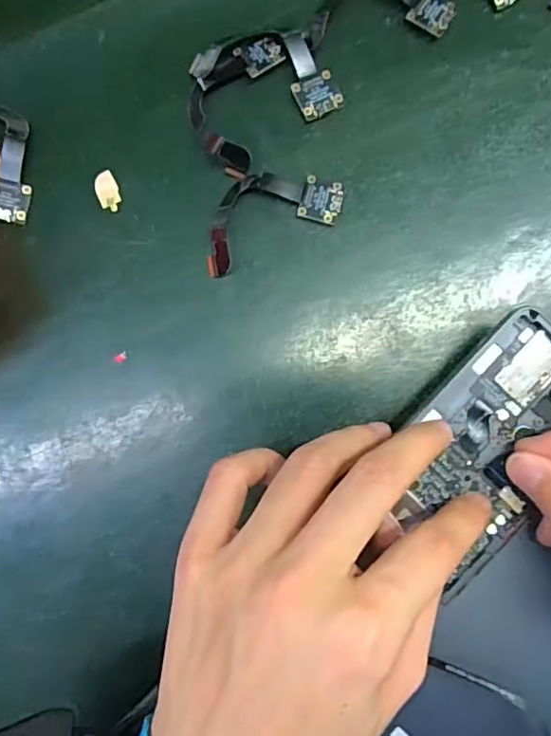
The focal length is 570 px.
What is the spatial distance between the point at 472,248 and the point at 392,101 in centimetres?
7.9

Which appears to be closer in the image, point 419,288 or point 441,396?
point 441,396

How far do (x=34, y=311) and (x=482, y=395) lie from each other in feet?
0.675

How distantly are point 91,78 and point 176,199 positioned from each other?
0.070 meters

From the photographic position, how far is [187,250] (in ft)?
0.880

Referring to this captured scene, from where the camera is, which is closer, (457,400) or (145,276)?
(457,400)

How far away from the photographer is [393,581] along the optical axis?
0.172 m

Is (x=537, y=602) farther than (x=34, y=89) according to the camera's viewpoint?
No

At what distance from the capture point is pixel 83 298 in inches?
10.55

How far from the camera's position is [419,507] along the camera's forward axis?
0.771ft

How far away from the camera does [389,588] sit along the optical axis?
6.70 inches

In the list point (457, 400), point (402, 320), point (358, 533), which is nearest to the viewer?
point (358, 533)

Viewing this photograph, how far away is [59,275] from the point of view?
0.883 ft

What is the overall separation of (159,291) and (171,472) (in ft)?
0.278

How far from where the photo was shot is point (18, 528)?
26.6cm

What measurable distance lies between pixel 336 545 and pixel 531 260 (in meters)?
0.166

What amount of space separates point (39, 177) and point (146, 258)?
63mm

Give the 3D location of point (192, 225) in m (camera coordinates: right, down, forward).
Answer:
(-0.039, -0.067, 0.268)

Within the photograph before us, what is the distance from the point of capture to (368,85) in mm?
269

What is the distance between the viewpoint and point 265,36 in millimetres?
267

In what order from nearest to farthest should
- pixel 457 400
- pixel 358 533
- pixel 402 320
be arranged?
pixel 358 533, pixel 457 400, pixel 402 320

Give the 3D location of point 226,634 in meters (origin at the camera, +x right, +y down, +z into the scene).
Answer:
(-0.016, 0.085, 0.181)

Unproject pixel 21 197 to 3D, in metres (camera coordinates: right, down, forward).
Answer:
(-0.120, -0.080, 0.269)
